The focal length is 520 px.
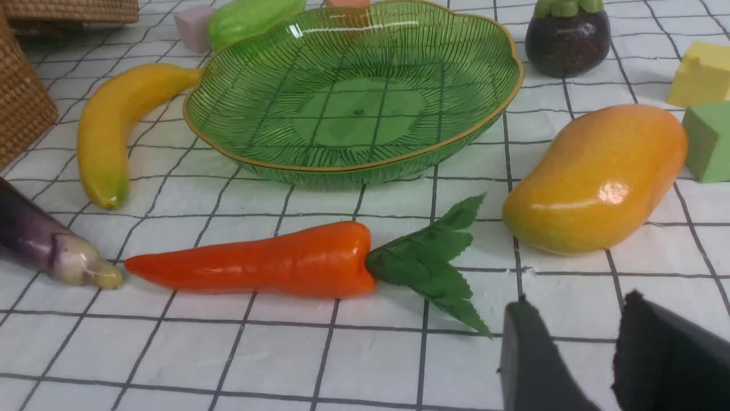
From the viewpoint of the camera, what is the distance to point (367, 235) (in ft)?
0.854

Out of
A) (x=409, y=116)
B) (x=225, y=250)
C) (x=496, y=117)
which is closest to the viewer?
(x=225, y=250)

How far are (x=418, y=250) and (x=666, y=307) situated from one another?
0.399ft

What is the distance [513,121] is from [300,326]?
218mm

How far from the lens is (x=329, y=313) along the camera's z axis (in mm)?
270

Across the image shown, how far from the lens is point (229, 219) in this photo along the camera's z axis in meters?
0.332

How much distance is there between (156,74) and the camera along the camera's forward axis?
444mm

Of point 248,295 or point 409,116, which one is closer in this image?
point 248,295

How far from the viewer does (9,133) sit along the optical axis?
0.411 meters

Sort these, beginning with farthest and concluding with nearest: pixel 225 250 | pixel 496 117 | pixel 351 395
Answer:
pixel 496 117 → pixel 225 250 → pixel 351 395

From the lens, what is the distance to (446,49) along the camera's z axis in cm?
44.4

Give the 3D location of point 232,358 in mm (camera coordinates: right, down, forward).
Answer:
(-71, 71, 257)

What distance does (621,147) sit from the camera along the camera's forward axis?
264 millimetres

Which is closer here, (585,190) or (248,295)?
(585,190)

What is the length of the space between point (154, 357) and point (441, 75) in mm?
306

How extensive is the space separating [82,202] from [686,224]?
1.254 feet

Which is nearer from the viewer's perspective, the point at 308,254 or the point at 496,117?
the point at 308,254

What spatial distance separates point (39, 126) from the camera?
17.29 inches

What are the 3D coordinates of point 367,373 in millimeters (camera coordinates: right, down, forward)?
(-4, 74, 242)

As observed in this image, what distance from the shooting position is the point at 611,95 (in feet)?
1.267

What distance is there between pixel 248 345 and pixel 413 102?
0.237 m

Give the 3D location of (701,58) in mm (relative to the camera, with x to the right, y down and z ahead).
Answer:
(214, -103, 341)

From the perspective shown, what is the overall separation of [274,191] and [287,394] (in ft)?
0.488
